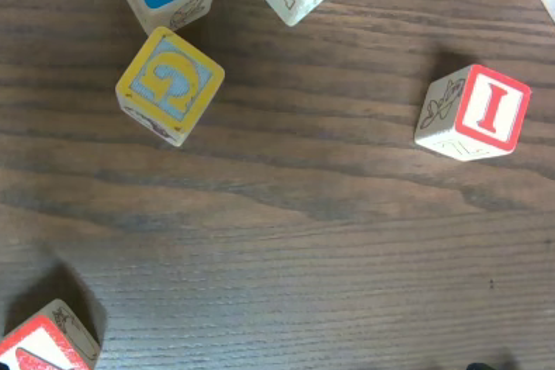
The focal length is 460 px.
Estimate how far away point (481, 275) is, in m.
0.225
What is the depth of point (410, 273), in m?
0.218
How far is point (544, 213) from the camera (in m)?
0.230
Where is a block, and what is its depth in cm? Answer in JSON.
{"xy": [170, 80], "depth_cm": 16.6}
